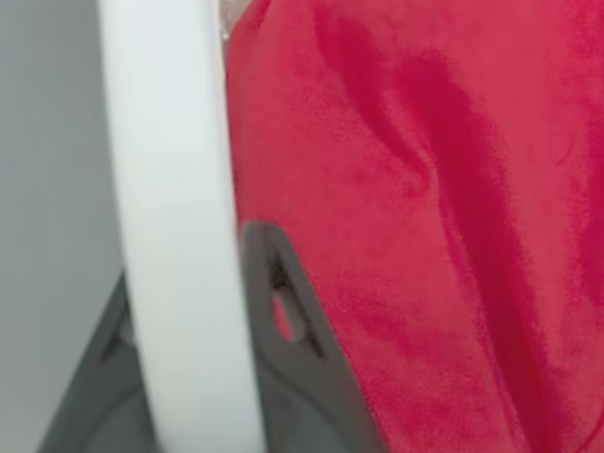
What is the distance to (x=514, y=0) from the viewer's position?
0.170 metres

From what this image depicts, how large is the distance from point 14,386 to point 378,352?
11.1cm

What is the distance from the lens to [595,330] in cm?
17.3

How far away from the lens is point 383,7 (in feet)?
0.550

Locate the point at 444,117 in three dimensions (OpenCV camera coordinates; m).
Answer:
(0.030, -0.023, 0.169)

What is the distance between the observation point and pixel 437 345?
17.2 cm

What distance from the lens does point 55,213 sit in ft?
0.716

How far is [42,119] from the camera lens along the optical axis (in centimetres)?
21.9

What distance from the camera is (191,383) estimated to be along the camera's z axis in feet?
0.233

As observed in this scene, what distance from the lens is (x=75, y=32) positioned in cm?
22.2

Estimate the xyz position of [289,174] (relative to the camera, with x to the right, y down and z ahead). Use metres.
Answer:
(-0.003, -0.012, 0.168)

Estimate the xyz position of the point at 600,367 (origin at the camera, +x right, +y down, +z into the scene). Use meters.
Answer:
(0.062, 0.030, 0.173)

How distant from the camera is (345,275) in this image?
16.8cm
